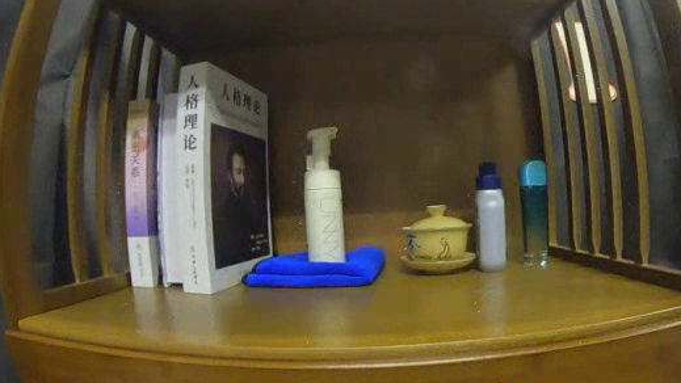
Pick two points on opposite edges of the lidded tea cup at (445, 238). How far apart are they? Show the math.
Actual size ≈ 7.2 cm
Edge pixels: (405, 247), (468, 234)
Size in pixels = √((468 − 405)² + (247 − 234)²) = 64 px
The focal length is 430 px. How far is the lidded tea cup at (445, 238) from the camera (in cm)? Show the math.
Distance from the camera = focal length × actual size ÷ size in pixels = 430 × 7.2 ÷ 64 = 48.4 cm
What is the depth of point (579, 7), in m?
0.413
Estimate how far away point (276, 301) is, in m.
0.369
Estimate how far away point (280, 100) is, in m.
0.591
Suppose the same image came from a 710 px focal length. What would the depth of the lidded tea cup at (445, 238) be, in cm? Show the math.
Distance from the camera = focal length × actual size ÷ size in pixels = 710 × 7.2 ÷ 64 = 79.9 cm
